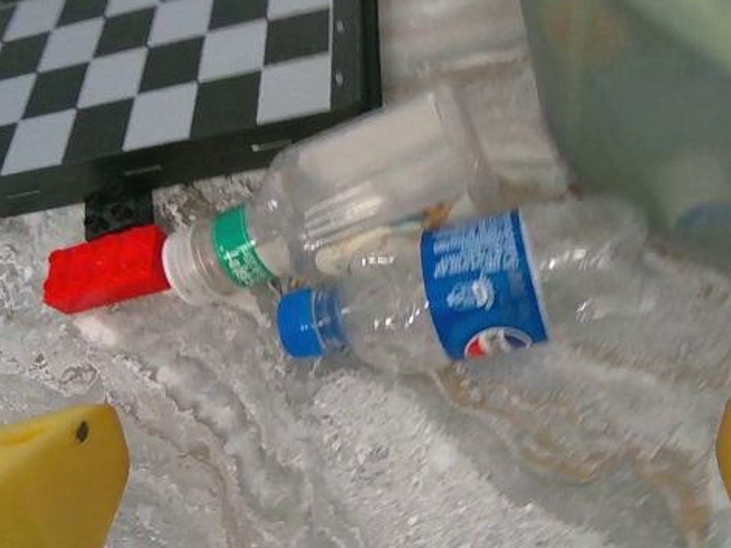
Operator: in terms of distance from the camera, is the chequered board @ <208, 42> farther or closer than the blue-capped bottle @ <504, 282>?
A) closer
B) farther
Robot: B
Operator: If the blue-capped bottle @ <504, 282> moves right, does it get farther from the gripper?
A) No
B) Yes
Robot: B
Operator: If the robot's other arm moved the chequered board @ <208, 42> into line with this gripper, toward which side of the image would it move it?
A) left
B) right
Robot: B
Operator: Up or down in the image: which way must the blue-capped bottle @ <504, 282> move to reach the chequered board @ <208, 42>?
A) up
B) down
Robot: A
